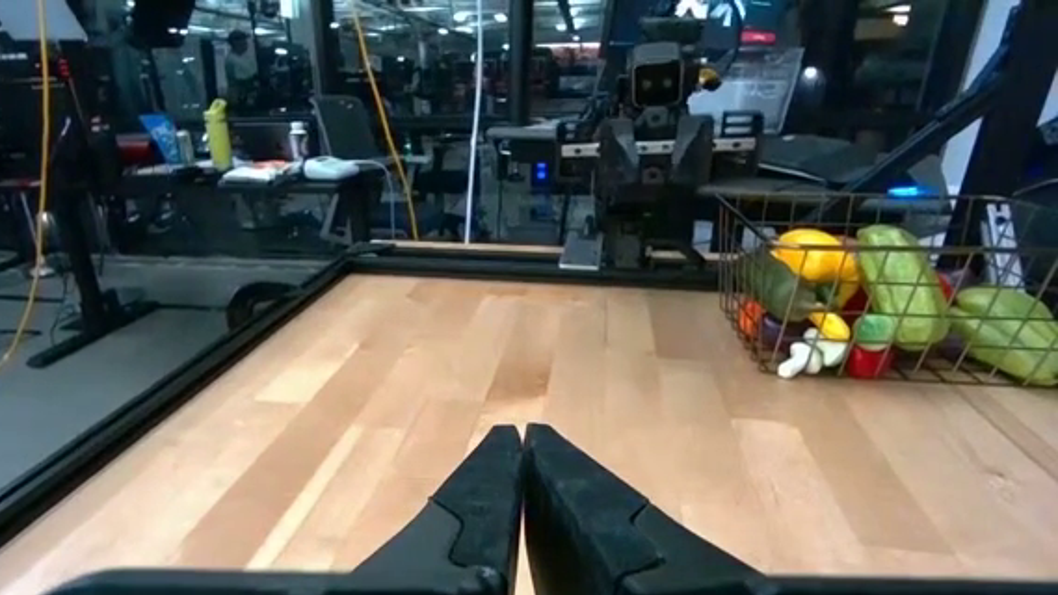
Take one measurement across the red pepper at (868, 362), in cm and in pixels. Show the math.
True size ≈ 3.7 cm
Edges: (846, 361), (891, 364)
Apparent size = √((891 − 846)² + (364 − 361)²) = 45 px
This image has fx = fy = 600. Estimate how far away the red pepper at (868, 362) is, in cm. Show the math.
Depth = focal length × true size ÷ apparent size = 600 × 3.7 ÷ 45 = 49.3 cm
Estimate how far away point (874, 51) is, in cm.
306.3
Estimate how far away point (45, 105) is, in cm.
199.3
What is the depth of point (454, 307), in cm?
69.3
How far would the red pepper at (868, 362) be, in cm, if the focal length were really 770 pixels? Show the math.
Depth = focal length × true size ÷ apparent size = 770 × 3.7 ÷ 45 = 63.3 cm
